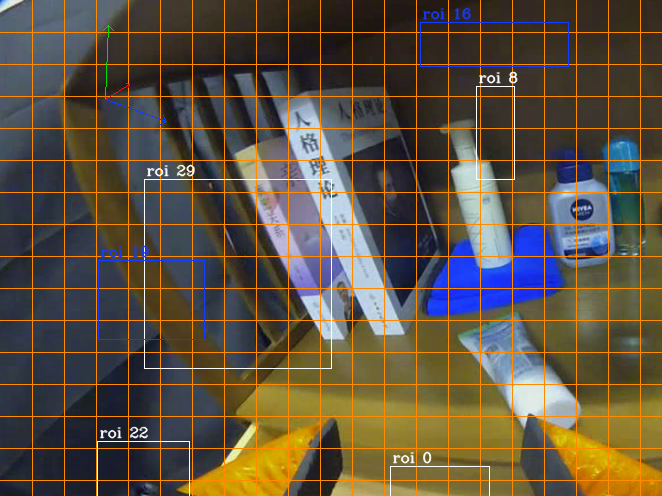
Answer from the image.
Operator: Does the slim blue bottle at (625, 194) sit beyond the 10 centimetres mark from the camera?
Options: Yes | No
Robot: Yes
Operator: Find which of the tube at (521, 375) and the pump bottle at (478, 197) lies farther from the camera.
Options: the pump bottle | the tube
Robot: the pump bottle
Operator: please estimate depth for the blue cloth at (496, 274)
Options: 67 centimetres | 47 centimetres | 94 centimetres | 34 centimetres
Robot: 34 centimetres
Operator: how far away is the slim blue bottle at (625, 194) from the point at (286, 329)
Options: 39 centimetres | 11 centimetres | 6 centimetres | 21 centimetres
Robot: 39 centimetres
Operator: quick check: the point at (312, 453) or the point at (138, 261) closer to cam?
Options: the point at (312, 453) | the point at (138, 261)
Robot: the point at (312, 453)
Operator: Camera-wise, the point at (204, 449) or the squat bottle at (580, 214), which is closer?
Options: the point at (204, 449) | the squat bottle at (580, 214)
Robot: the squat bottle at (580, 214)
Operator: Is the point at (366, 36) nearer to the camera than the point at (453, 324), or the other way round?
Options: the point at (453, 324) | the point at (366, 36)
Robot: the point at (453, 324)
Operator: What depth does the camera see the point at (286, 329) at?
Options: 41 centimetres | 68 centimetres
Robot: 41 centimetres
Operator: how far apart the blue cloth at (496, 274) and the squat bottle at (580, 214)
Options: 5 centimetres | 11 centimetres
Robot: 11 centimetres
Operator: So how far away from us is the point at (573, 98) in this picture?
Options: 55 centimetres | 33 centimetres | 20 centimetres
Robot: 33 centimetres
